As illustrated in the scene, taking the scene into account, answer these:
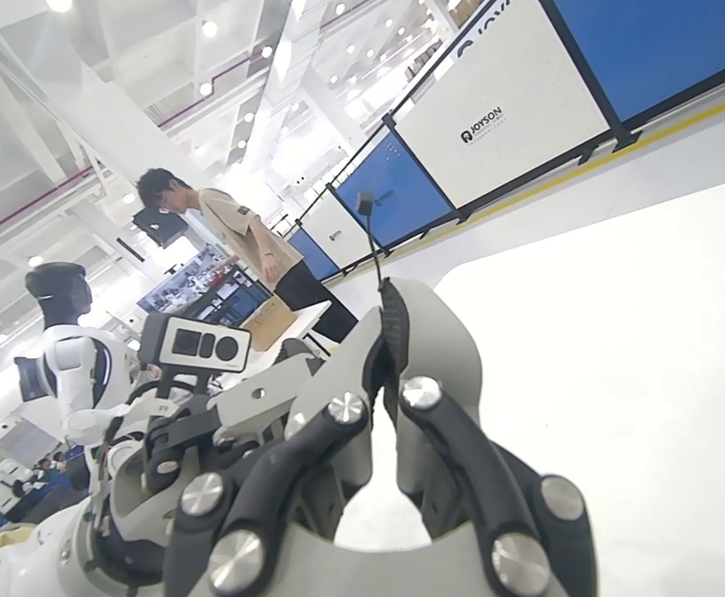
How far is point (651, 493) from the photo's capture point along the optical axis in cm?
19.8

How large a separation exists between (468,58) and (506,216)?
99.7 cm

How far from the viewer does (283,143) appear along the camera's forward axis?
6.095 meters

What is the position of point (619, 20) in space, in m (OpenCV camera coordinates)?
(1.246, -1.332, 1.715)

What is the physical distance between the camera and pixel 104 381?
1.413 metres

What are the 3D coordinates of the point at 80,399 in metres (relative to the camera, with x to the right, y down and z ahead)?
(-0.950, 0.349, 1.315)

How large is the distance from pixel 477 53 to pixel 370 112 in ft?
13.421

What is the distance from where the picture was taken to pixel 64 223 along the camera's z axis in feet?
18.108

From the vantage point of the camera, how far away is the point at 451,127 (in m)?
2.630

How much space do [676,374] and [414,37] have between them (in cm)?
701.4

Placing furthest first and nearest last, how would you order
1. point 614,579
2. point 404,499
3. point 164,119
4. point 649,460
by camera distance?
point 164,119 > point 404,499 > point 649,460 > point 614,579

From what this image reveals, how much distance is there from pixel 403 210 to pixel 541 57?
1656mm

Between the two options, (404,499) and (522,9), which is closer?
(404,499)

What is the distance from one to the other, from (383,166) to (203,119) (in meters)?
3.961

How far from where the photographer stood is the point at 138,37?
13.867 feet

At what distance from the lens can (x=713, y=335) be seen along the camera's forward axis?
0.240 m

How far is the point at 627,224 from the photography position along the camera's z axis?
0.412 meters

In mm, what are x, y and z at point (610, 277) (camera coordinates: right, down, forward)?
(264, -21, 366)

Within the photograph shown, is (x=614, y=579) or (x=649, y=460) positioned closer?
(x=614, y=579)

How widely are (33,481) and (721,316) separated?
6.044 m

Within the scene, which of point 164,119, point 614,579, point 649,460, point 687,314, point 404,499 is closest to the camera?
point 614,579

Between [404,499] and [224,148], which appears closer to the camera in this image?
[404,499]

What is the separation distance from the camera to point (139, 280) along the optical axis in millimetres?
5290
